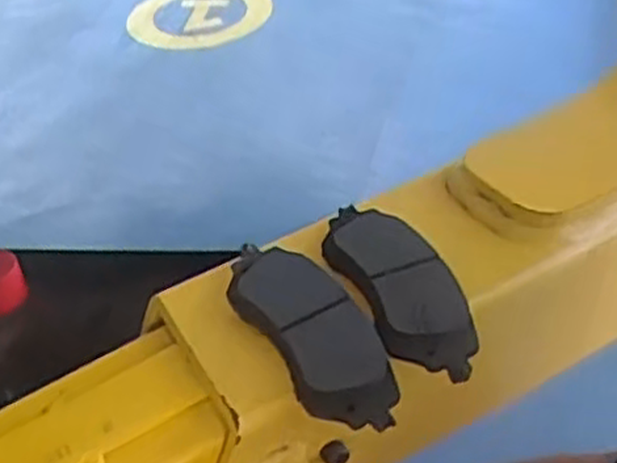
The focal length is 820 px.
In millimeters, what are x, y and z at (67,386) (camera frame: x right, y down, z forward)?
(-115, 74, 384)

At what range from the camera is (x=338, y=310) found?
14.60 inches

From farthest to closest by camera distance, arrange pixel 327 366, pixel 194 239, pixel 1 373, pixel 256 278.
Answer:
pixel 194 239, pixel 1 373, pixel 256 278, pixel 327 366

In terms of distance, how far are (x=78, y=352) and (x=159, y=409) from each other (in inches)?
22.07

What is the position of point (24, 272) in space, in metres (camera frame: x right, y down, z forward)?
(-0.334, 0.048, 0.946)

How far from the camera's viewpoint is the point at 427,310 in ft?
1.215

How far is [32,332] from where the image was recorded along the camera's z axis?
2.980ft

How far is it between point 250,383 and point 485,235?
0.148 metres

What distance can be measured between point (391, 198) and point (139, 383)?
0.563 feet

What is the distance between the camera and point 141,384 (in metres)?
0.375

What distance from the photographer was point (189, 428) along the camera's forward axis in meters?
0.362

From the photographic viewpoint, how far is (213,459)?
1.194 ft

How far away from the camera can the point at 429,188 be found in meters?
0.455

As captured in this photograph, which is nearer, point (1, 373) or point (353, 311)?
point (353, 311)

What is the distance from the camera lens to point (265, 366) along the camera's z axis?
0.368 m

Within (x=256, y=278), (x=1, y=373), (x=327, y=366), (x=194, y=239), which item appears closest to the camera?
(x=327, y=366)

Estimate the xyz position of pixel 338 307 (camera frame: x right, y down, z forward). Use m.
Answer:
(0.013, 0.034, 0.372)

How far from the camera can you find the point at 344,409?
343 millimetres

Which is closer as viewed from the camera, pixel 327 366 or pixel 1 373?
pixel 327 366

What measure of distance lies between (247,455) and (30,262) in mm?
672

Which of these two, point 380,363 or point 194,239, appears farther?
point 194,239

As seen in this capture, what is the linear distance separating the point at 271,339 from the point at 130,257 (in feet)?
1.990

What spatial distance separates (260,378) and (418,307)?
3.05 inches
